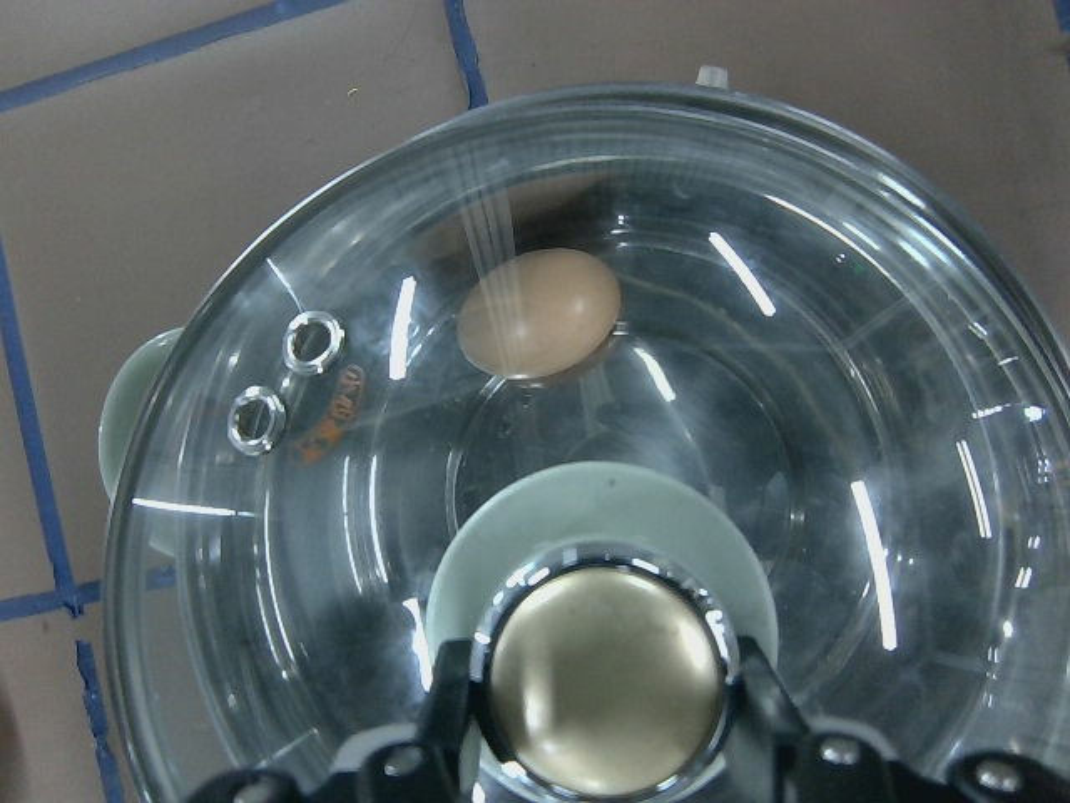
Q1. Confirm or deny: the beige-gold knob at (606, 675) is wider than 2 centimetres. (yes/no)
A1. yes

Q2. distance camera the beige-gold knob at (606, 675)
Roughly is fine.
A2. roughly 14 centimetres

